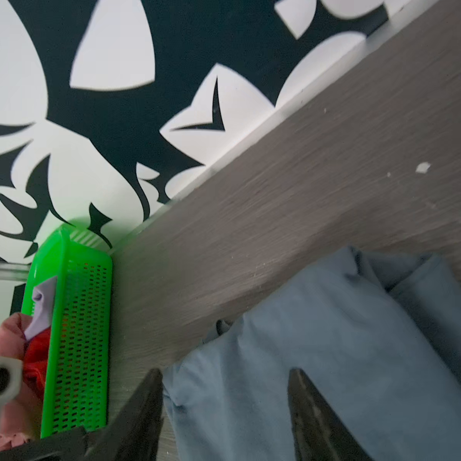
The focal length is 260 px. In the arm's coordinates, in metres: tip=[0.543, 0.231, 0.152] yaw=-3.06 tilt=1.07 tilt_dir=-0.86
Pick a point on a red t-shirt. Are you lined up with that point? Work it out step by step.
Red t-shirt: pixel (35, 355)
Spot straight below the gripper: (342, 356)
Error right in the picture ≈ -0.403 m
Error up in the picture ≈ -0.019 m
Picture right, in the arm's axes = (cos(yaw), sin(yaw)) = (cos(-3.06), sin(-3.06)) = (-0.997, -0.082)
Picture up, in the arm's axes = (-sin(yaw), cos(yaw)) = (0.082, -0.997)
Move = error right * picture right + error up * picture up = -0.403 * (-0.997, -0.082) + (-0.019) * (0.082, -0.997) = (0.400, 0.052) m
Goal = tip + move = (0.543, 0.231) + (0.400, 0.052) = (0.943, 0.283) m
Distance to move = sqrt(0.400^2 + 0.052^2) = 0.403 m
Lined up (within 0.02 m)? 0.403 >= 0.02, so no
